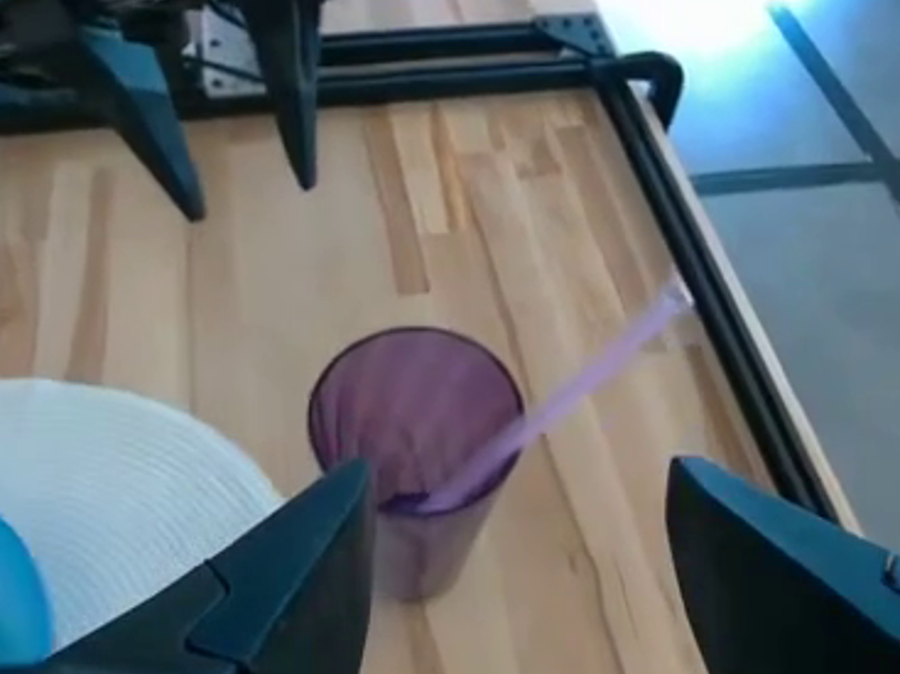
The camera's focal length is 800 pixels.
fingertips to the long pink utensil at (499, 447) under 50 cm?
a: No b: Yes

b

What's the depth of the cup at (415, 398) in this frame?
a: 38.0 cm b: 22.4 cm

a

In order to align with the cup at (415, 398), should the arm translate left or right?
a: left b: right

a

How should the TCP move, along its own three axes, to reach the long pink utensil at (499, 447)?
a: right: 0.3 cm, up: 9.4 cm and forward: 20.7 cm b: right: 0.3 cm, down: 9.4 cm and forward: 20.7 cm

b

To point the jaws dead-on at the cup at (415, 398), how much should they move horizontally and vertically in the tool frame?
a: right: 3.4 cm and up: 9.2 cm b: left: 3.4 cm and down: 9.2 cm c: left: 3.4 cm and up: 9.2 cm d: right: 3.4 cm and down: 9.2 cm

b

